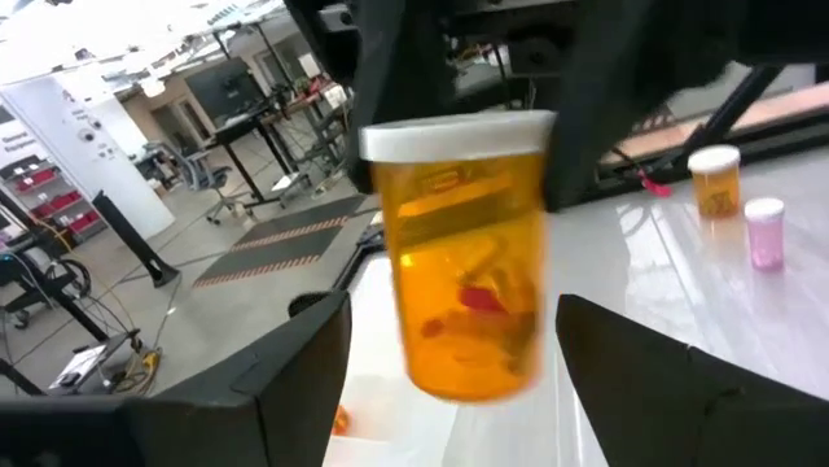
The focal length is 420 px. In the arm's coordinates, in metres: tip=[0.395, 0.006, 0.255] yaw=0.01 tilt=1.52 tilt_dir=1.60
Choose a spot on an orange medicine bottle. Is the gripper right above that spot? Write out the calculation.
Orange medicine bottle: pixel (466, 286)
Spot straight below the gripper: (457, 310)
Offset right in the image ≈ 0.006 m
Offset up in the image ≈ -0.008 m (measured parallel to the ground, though from here the point appears above the landing spot)
Image right, in the arm's axes = (cos(yaw), sin(yaw)) = (cos(0.01), sin(0.01)) = (1.000, 0.010)
Image up, in the arm's axes = (-sin(yaw), cos(yaw)) = (-0.010, 1.000)
Move = offset right · image right + offset up · image up = 0.006 · (1.000, 0.010) + (-0.008) · (-0.010, 1.000) = (0.006, -0.008) m
New position = tip + move = (0.395, 0.006) + (0.006, -0.008) = (0.401, -0.002) m
Length of the move = √(0.006² + (-0.008)²) = 0.010 m
Lined up (within 0.02 m)? 0.010 < 0.02, so yes
